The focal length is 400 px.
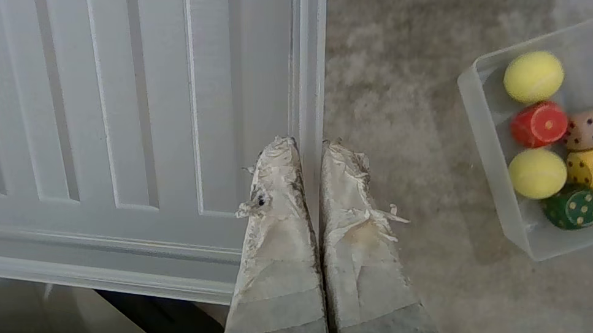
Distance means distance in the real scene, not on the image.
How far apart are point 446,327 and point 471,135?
0.919ft

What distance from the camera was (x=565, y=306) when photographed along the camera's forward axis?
22.49 inches

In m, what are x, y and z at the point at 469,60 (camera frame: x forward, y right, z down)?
(0.565, 0.239, -0.147)

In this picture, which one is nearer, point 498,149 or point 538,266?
point 498,149

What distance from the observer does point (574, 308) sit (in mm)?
570

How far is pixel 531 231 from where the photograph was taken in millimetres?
563

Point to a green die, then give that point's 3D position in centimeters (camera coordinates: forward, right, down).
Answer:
(573, 207), at (52.1, 35.4, 5.3)

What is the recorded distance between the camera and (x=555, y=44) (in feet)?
1.635

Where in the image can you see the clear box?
(484, 138)

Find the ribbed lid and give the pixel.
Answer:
(95,106)

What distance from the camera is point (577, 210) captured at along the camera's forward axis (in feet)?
1.710

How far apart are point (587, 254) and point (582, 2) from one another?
13.78 inches

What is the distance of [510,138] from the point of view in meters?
0.561

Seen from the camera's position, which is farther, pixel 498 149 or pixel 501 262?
pixel 501 262

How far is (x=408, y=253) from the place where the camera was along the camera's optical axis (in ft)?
1.892

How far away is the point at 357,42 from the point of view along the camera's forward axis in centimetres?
56.6

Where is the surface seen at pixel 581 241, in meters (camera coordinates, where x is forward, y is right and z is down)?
(0.510, 0.356, 0.095)

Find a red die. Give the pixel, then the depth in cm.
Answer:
(540,125), 51.6 cm

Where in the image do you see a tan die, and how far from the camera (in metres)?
[592,128], 0.516 metres

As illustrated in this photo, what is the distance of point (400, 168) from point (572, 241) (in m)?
0.230

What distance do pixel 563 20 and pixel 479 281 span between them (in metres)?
0.382
